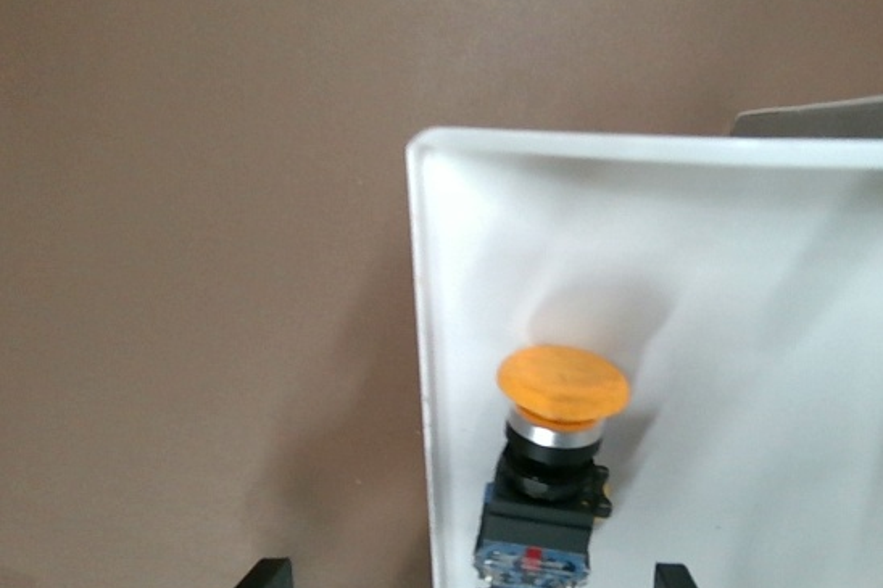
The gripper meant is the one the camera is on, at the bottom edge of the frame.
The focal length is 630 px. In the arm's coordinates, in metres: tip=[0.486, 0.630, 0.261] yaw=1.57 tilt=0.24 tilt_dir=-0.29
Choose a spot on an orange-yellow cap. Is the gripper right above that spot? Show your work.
Orange-yellow cap: at (564, 389)
Going straight down, the gripper lands at: (487, 528)
Offset right in the image ≈ 0.023 m
Offset up in the image ≈ 0.046 m
Image right, in the arm's axes = (cos(yaw), sin(yaw)) = (cos(1.57), sin(1.57)) = (0.001, 1.000)
Image up, in the arm's axes = (-sin(yaw), cos(yaw)) = (-1.000, 0.001)
Move = offset right * image right + offset up * image up = 0.023 * (0.001, 1.000) + 0.046 * (-1.000, 0.001) = (-0.046, 0.023) m
Goal = tip + move = (0.486, 0.630) + (-0.046, 0.023) = (0.440, 0.653) m
Distance to move = sqrt((-0.046)^2 + 0.023^2) = 0.051 m
Lined up (within 0.02 m)? 0.051 >= 0.02, so no
